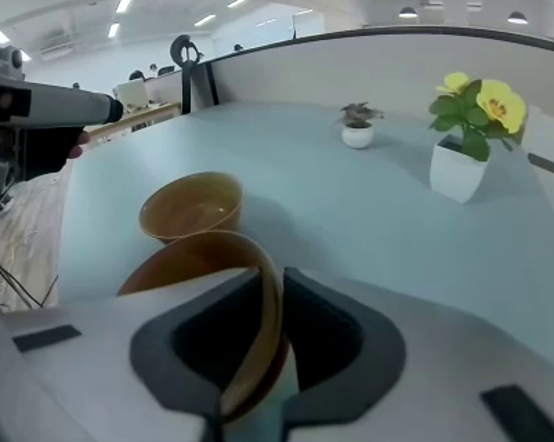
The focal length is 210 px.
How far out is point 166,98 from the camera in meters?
1.523

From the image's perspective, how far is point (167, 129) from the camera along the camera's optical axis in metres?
0.667

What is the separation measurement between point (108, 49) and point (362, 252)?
6.207m

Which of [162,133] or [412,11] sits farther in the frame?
[412,11]

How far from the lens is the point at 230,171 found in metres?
0.354

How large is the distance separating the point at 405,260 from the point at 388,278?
2.8 centimetres

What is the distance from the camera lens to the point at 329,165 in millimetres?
334

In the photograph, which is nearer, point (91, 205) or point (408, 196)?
point (408, 196)

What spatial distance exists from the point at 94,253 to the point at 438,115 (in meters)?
0.449

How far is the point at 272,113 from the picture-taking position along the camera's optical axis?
63.6cm

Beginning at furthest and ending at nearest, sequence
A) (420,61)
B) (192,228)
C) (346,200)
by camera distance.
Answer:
(420,61), (346,200), (192,228)

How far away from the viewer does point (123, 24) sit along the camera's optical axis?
267.9cm

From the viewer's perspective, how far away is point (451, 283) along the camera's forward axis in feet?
0.520

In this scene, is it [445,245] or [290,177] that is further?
[290,177]

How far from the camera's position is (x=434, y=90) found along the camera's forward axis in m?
0.412

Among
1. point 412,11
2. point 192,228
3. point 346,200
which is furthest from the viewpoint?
point 412,11

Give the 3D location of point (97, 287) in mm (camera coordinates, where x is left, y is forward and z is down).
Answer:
(192, 189, 84)

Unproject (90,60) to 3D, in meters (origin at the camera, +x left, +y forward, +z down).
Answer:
(4.352, 2.772, -3.355)

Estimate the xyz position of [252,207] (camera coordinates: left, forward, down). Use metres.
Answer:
(0.033, 0.274, -0.017)

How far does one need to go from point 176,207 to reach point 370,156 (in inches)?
12.73

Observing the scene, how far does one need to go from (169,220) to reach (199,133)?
1.439 ft

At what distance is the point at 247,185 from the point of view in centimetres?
31.6

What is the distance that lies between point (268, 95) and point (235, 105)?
0.167 m
